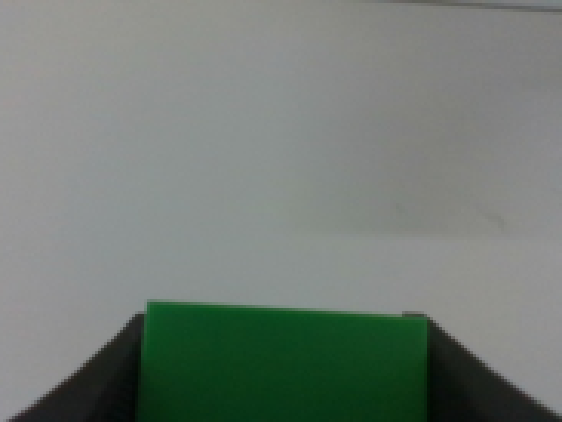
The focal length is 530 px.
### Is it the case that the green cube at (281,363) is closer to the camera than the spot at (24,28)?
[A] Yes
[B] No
[A]

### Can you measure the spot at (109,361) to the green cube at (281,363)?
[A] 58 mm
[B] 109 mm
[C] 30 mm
[C]

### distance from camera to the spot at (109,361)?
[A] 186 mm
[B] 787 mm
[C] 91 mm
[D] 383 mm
[C]

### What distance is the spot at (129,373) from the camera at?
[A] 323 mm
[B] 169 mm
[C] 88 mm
[C]

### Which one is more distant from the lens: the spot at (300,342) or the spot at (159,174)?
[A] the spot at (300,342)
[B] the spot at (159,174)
[B]

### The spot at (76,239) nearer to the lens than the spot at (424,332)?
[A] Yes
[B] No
[B]

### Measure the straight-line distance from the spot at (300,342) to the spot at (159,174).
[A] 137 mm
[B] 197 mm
[A]

